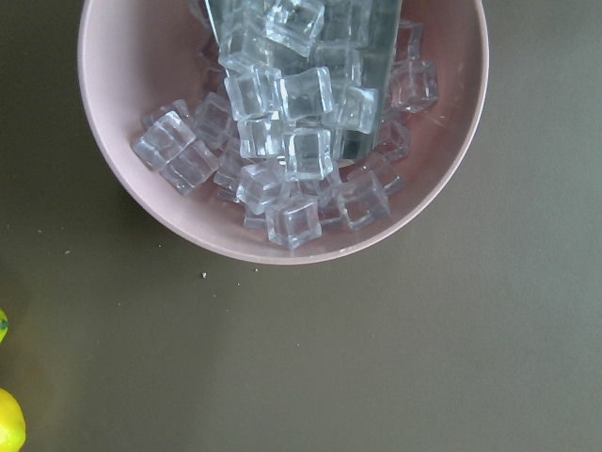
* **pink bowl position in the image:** x=107, y=75
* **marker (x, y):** marker not found
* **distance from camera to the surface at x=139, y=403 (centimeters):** 31.5
